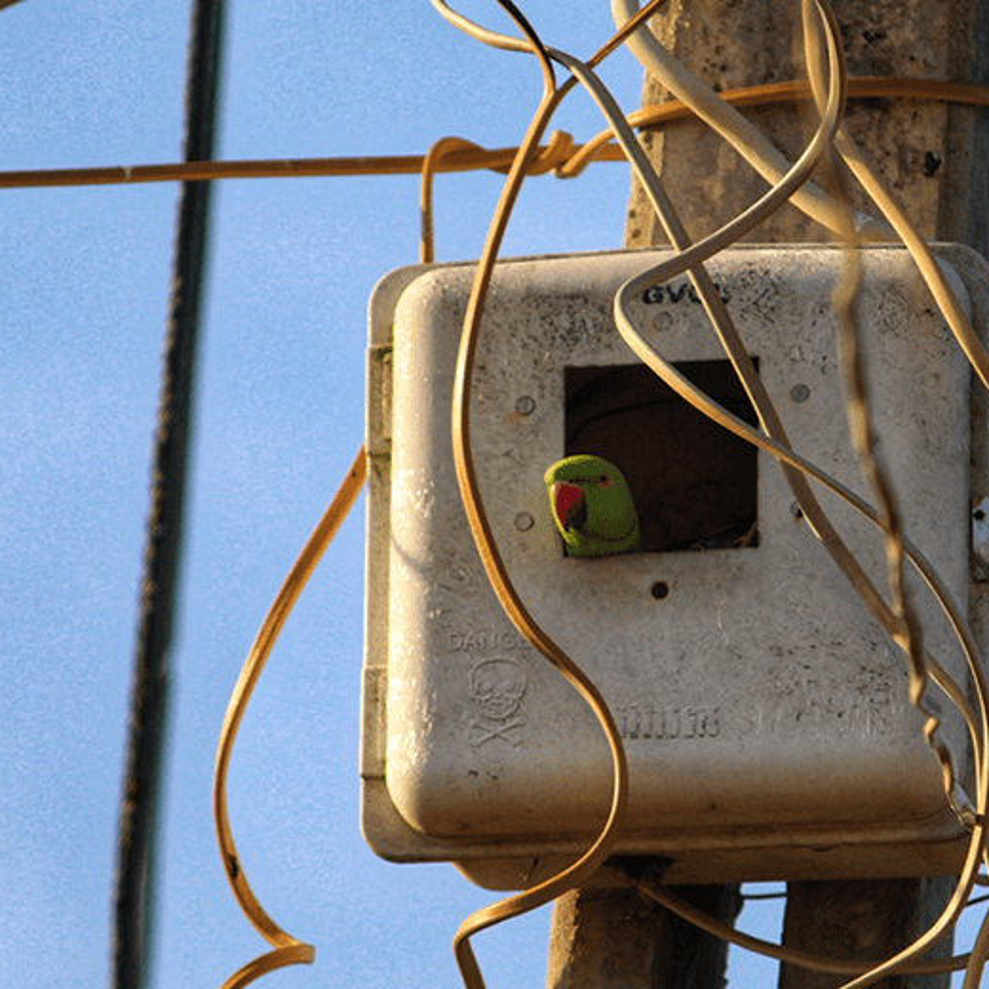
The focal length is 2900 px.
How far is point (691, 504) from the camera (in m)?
1.408
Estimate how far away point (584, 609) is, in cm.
126.4
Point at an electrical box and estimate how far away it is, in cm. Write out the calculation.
Position in the image: (698, 594)
Opposite edges: (407, 856), (967, 252)
Size in pixels = √((967 − 407)² + (856 − 252)²) = 824 px
Actual size ≈ 36.0 cm
Depth = focal length × actual size / size in pixels = 2900 × 36.0 / 824 = 126.7 cm
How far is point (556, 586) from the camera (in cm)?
126.8
